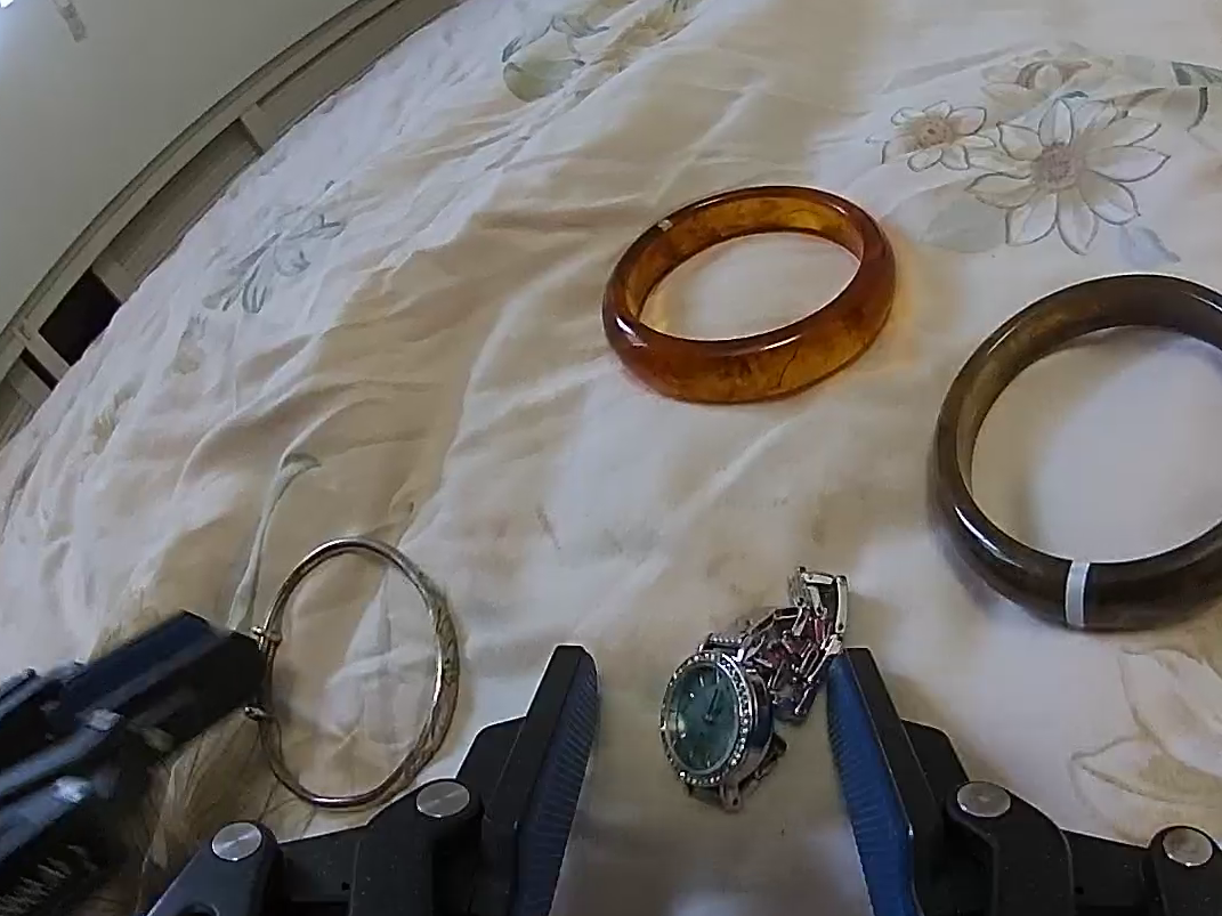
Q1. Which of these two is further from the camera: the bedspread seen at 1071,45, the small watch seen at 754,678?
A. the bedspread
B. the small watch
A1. A.

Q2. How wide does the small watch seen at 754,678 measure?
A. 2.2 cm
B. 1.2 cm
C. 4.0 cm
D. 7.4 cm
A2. A.

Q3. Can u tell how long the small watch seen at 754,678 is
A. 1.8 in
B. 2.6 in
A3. A.

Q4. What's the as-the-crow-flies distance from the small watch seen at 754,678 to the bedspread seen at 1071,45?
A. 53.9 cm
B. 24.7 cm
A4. B.

